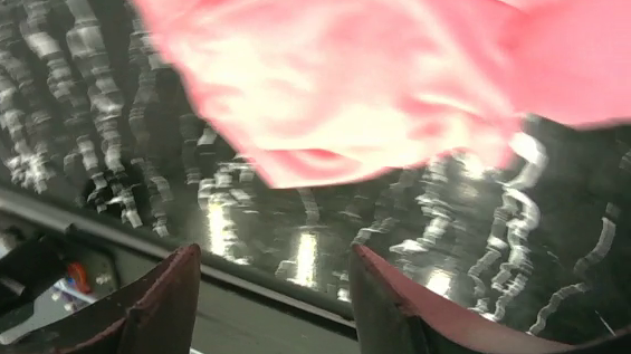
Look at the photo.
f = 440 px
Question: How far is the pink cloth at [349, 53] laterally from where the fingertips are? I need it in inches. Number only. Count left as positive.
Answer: -1.7

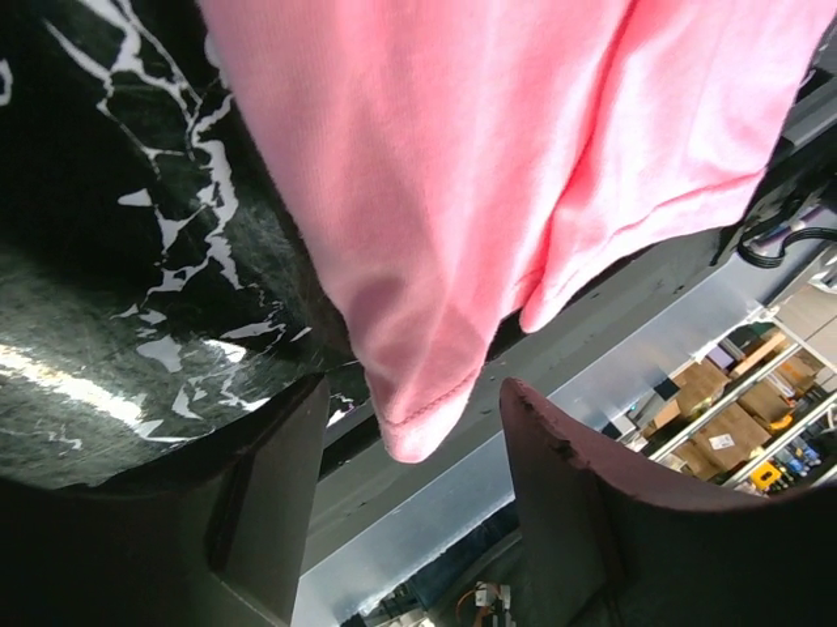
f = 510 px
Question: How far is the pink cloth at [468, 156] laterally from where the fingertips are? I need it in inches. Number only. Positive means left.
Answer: -0.4

